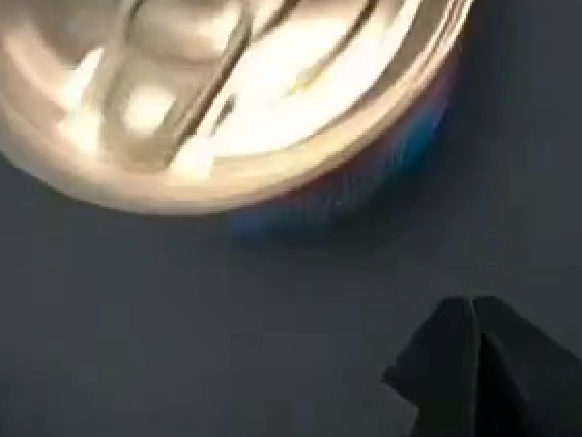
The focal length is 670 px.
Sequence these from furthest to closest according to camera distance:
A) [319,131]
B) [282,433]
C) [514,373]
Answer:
1. [282,433]
2. [319,131]
3. [514,373]

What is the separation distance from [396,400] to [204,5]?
2.69 inches

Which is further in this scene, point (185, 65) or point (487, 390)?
point (185, 65)

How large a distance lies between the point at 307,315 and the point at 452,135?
0.05 metres

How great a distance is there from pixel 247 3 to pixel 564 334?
87 millimetres

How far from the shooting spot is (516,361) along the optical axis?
0.08 metres

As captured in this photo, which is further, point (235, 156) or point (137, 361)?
point (137, 361)

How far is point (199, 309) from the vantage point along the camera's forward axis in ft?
0.48

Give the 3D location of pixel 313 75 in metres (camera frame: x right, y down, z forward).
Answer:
(0.004, -0.021, 0.101)

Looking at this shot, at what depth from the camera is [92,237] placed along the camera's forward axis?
6.11 inches

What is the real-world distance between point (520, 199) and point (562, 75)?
2.9cm

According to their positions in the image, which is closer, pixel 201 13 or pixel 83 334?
pixel 201 13

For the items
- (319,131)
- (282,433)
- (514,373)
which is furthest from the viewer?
(282,433)

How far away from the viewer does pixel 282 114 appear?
10.2cm

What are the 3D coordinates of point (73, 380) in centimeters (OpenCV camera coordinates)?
(-4.5, 3.4, 14.9)

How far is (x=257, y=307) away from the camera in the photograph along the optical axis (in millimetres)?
144

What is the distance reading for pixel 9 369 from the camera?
15.3 centimetres

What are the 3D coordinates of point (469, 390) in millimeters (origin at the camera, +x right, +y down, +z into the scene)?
(19, 19, 71)

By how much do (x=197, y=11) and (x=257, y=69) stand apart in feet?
0.04

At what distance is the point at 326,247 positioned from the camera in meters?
0.14

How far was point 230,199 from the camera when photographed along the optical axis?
0.333 ft

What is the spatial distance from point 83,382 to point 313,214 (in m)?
0.06

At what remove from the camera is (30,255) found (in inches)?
6.21
